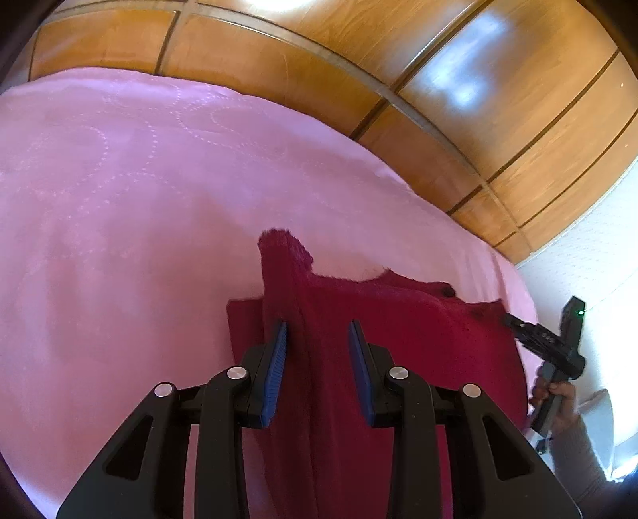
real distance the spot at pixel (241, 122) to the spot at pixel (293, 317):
0.274m
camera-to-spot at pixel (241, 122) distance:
0.272m
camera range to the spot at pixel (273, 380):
0.082m
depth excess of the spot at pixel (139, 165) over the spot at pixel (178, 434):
0.108m
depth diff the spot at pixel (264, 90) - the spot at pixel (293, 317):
0.206m
